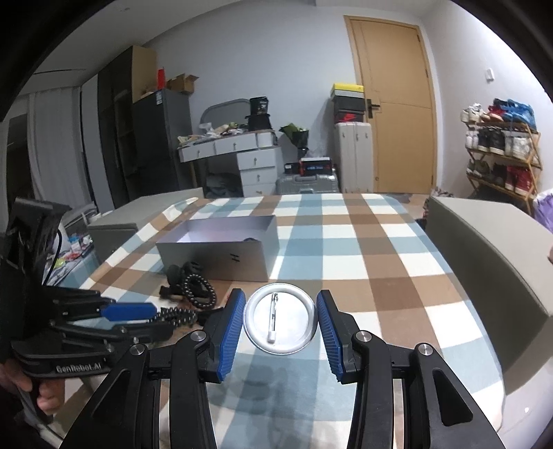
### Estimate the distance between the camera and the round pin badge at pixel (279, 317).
~0.11 m

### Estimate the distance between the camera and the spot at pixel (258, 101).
~1.53 m

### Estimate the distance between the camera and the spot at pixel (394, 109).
~1.67 m

